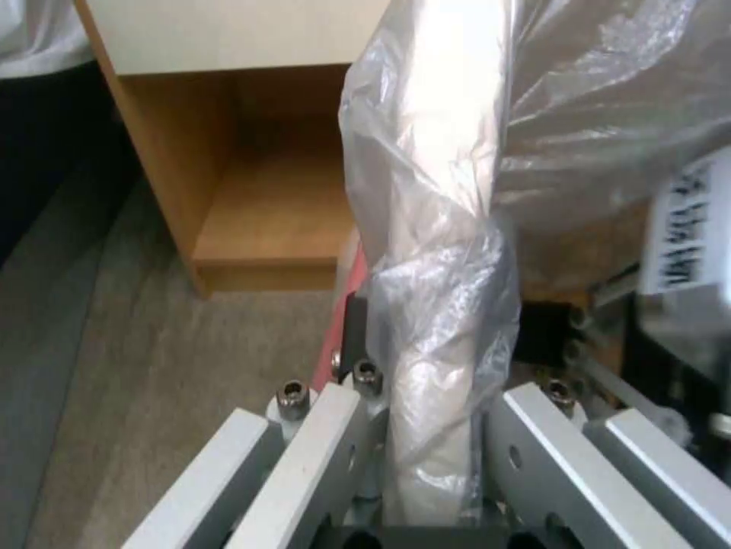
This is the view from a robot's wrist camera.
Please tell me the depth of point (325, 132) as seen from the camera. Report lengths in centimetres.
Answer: Approximately 71.5 cm.
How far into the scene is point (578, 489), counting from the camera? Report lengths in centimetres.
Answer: I'd estimate 6.7 cm.
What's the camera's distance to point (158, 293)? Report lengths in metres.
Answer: 0.605 m or so.
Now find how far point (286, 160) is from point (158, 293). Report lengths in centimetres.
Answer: They're about 27.4 cm apart.
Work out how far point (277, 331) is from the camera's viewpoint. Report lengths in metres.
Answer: I'd estimate 0.552 m.
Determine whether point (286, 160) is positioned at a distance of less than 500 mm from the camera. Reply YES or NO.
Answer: NO
